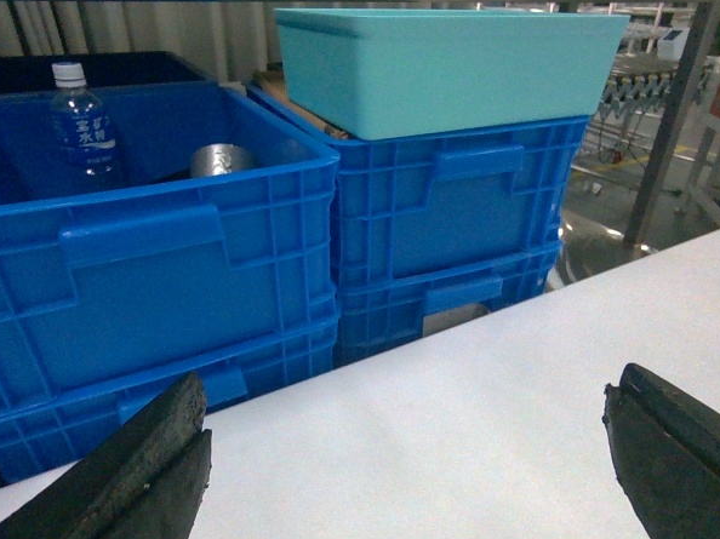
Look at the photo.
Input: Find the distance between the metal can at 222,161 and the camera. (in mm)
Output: 544
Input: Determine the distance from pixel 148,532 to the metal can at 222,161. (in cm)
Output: 50.4
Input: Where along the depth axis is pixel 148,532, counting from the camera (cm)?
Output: 8.1
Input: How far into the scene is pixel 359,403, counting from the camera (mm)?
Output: 441
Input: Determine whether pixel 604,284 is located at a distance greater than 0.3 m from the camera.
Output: Yep.
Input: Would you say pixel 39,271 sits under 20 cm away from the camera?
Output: Nope.
